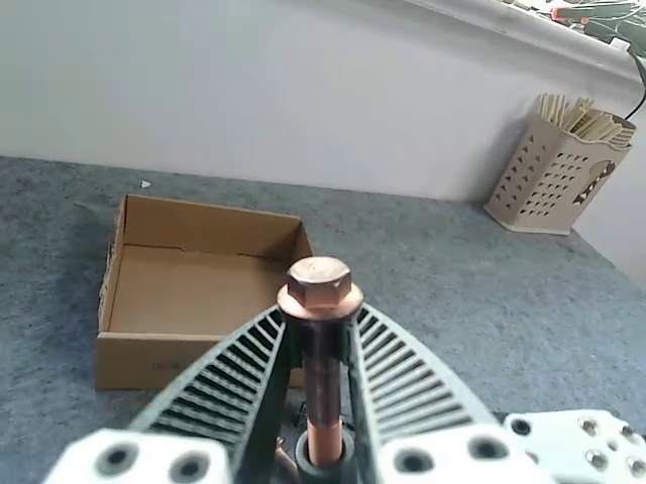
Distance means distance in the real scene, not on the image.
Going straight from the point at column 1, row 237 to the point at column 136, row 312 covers 128 millimeters.
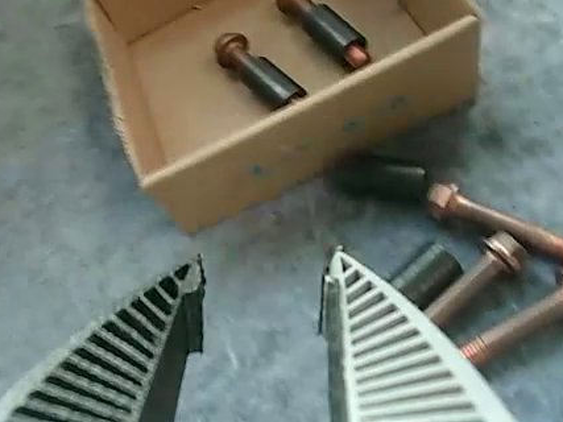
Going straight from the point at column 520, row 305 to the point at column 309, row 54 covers 164 millimeters.
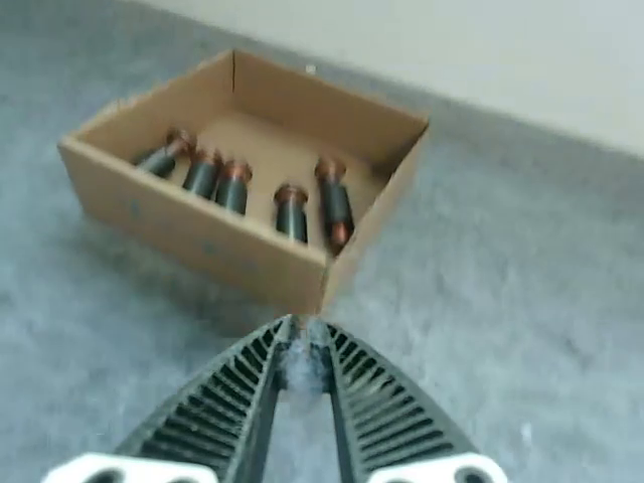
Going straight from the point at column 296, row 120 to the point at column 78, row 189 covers 155 millimeters.
